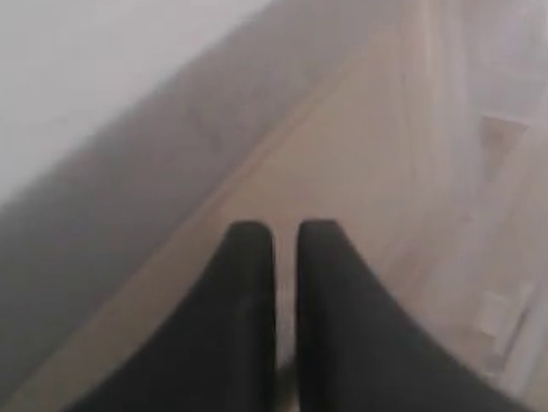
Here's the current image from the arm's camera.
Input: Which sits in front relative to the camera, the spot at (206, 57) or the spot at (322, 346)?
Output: The spot at (322, 346)
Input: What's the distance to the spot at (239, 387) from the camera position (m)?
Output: ~0.079 m
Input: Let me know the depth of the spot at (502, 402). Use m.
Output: ~0.070 m
